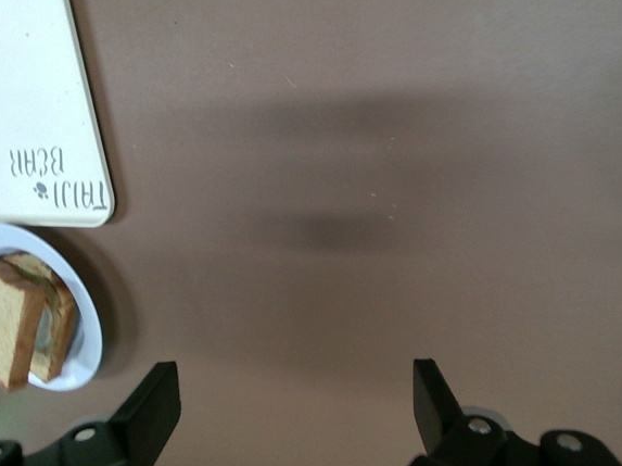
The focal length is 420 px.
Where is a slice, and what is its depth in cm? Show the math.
Pixel: (10, 301)
Opposite edges: (10, 265), (10, 390)
Size in the image = 390 - 265 = 125 px
True size ≈ 13.3 cm
Distance = focal length · true size / size in the image = 420 · 13.3 / 125 = 44.7 cm
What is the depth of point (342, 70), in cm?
33.2
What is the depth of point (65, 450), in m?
0.10
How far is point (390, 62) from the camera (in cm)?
31.9
